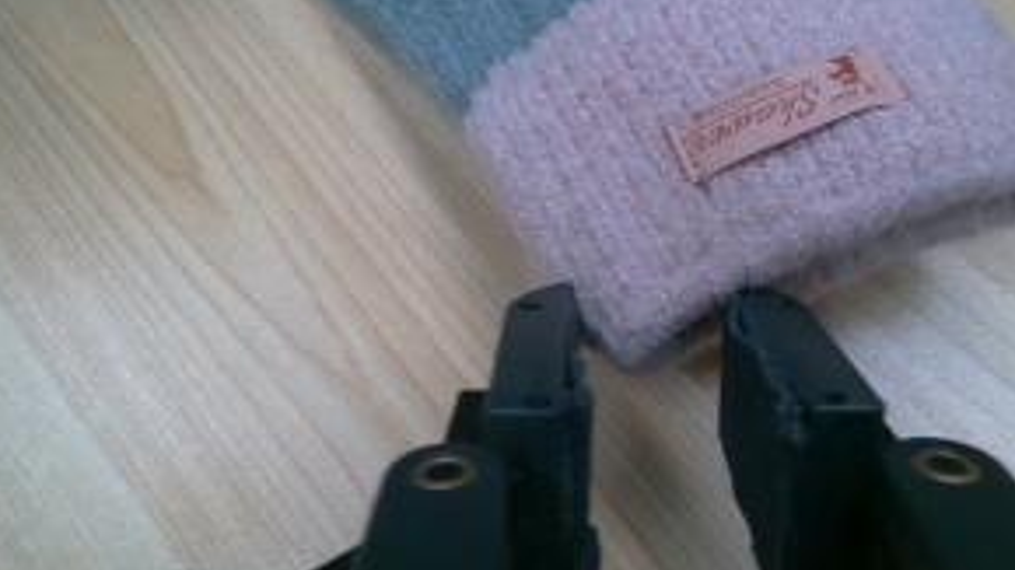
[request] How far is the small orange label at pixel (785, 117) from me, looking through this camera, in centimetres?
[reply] 10.9cm
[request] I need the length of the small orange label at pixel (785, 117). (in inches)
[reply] 1.3in
